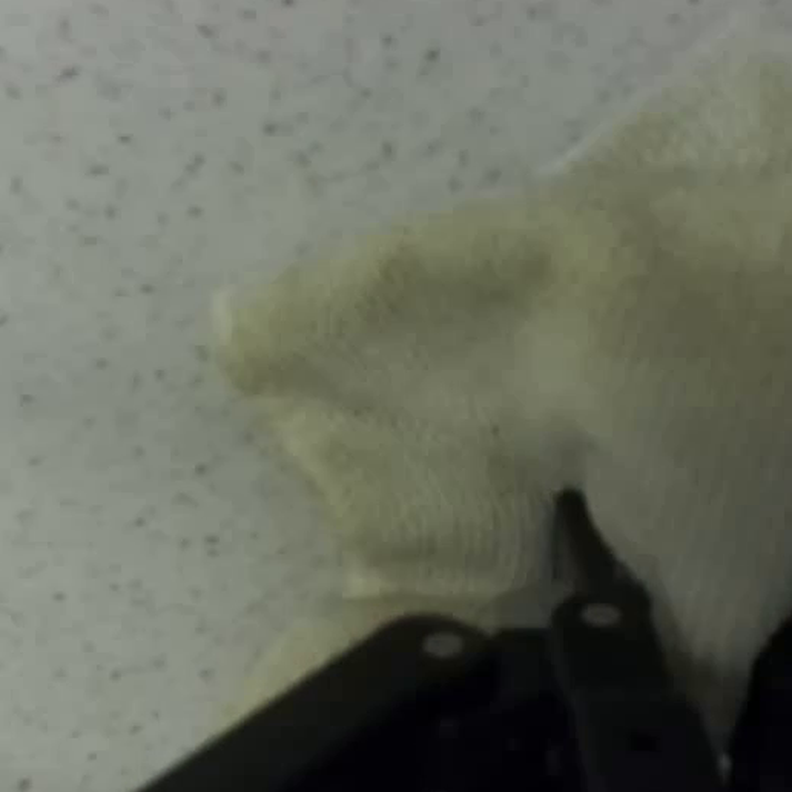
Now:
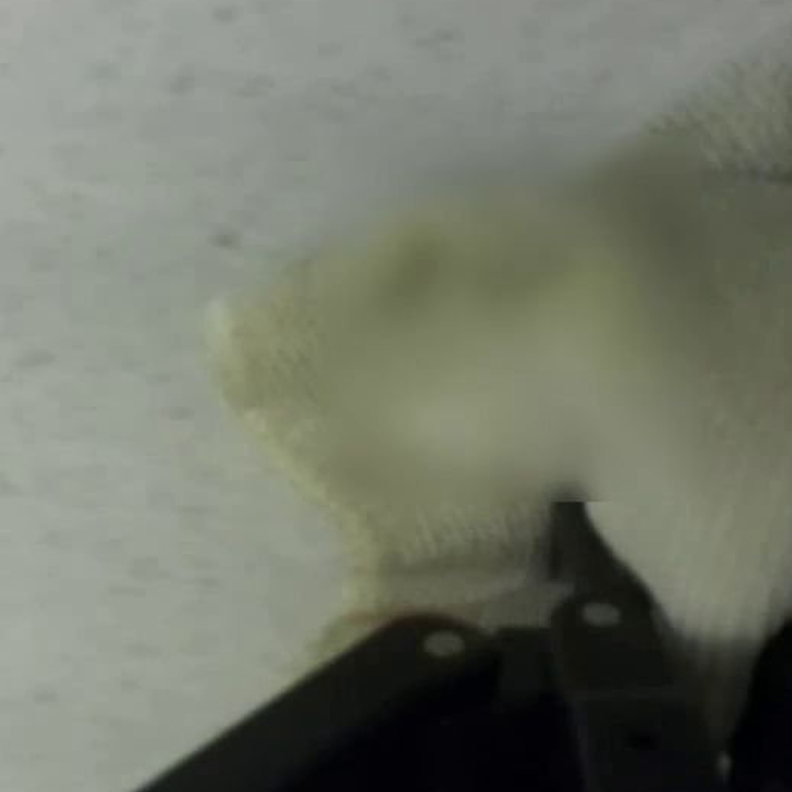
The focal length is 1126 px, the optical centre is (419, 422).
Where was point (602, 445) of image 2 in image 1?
moved
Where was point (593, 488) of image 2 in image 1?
moved
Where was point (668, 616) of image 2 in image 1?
moved
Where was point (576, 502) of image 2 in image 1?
moved
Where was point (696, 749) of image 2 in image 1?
on the gripper
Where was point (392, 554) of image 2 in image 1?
moved
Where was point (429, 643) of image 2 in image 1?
on the gripper
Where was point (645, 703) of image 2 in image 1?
on the gripper
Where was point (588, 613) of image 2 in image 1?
on the gripper
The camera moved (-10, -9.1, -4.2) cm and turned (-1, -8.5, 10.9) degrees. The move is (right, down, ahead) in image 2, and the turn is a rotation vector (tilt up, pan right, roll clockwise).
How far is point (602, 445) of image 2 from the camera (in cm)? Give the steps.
Match in image 1: it moved, so can't triangulate
Depth ≈ 14.7 cm
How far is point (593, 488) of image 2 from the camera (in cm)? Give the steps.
Match in image 1: it moved, so can't triangulate
Depth ≈ 15.1 cm
